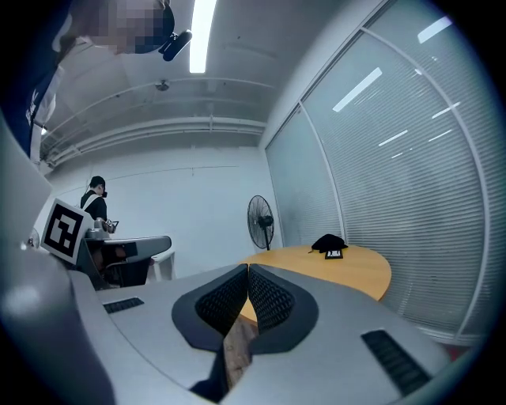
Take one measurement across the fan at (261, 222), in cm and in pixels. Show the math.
True size ≈ 38.1 cm
Edges: (248, 222), (273, 222)
Size in pixels = 273 - 248 = 25 px
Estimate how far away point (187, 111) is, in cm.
178.6
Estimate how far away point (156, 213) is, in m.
1.56
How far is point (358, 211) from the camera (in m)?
0.76
